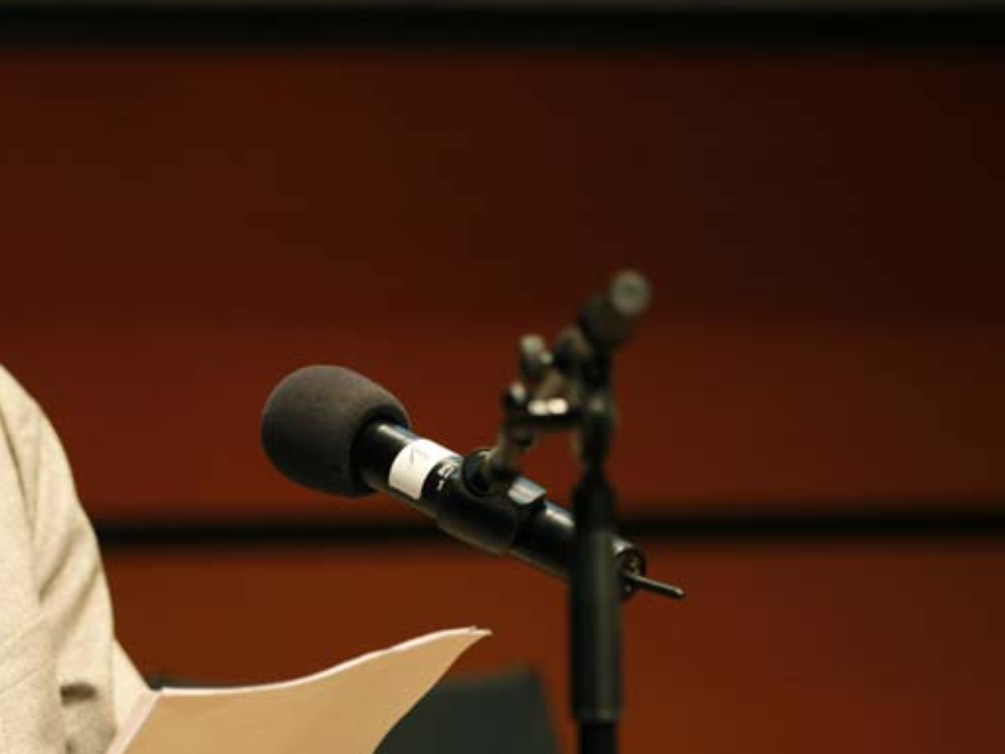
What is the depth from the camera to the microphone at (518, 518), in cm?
645.0
